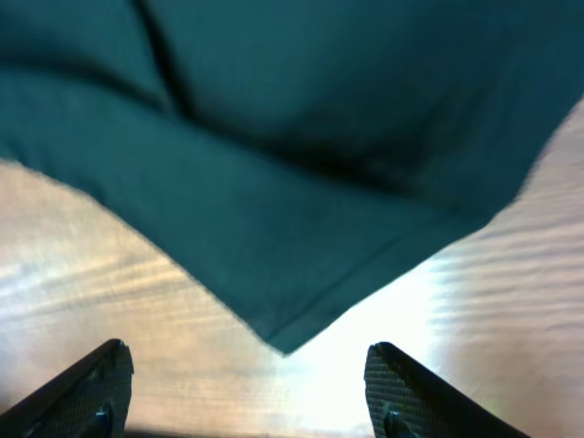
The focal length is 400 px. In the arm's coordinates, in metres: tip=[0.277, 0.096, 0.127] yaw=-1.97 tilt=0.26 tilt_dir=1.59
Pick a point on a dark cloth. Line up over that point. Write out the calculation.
Dark cloth: pixel (305, 134)
Spot straight below the gripper: (310, 154)
Gap right in the picture ≈ -0.003 m
Gap up in the picture ≈ 0.011 m
Picture right, in the arm's axes = (cos(yaw), sin(yaw)) = (cos(-1.97), sin(-1.97)) = (-0.389, -0.921)
Picture up, in the arm's axes = (-sin(yaw), cos(yaw)) = (0.921, -0.389)
Move = gap right × picture right + gap up × picture up = -0.003 × (-0.389, -0.921) + 0.011 × (0.921, -0.389) = (0.011, -0.002) m
New position = tip + move = (0.277, 0.096) + (0.011, -0.002) = (0.288, 0.094) m
Length of the move = √(0.011² + (-0.002)²) = 0.011 m
Lined up already (within 0.02 m)? 0.011 < 0.02, so yes
